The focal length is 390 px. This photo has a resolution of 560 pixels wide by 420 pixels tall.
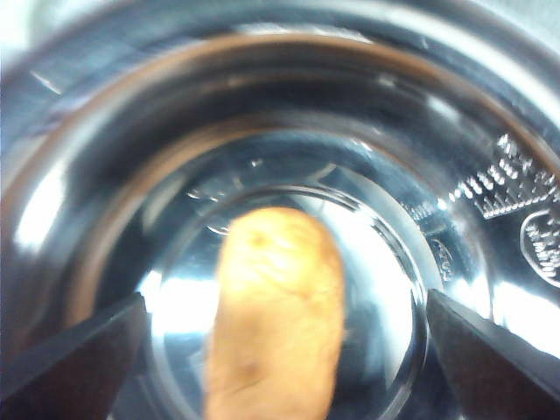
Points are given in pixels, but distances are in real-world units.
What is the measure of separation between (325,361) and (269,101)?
100 millimetres

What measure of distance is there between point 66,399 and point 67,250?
9.5 centimetres

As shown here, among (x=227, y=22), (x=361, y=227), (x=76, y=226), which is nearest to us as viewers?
(x=227, y=22)

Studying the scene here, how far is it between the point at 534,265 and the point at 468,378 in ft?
0.215

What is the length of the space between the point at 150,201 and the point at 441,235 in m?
0.132

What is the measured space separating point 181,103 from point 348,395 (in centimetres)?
15.4

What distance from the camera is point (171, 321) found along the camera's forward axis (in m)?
0.196

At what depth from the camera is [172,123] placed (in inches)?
6.15

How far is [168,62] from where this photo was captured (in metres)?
0.130

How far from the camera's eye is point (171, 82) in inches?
5.40

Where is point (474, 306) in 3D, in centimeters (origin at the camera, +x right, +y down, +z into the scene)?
(8.0, 4.2, 17.1)

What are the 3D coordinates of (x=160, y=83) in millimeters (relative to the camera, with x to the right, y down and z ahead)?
(-43, -43, 136)

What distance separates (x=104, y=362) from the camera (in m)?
0.089

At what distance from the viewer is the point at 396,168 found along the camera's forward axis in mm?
175

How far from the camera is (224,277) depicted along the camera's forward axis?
0.142 meters

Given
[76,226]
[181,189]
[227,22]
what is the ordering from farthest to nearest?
1. [181,189]
2. [76,226]
3. [227,22]

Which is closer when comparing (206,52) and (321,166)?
(206,52)

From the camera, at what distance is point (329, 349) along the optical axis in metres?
0.136

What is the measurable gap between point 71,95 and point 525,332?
178mm

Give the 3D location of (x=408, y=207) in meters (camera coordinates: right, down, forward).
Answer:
(0.056, 0.000, 0.185)

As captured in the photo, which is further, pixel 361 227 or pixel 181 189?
pixel 361 227

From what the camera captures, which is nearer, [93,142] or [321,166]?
[93,142]

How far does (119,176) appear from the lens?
161 mm
